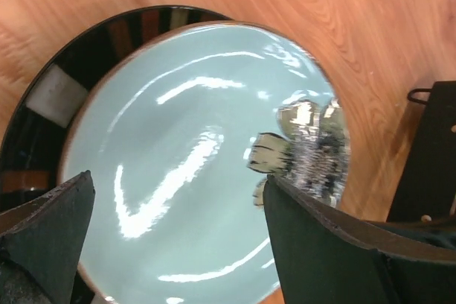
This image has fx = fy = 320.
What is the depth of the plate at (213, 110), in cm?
19.0
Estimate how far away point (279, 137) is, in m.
0.22
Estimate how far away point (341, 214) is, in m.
0.10
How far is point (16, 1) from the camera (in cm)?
17.1
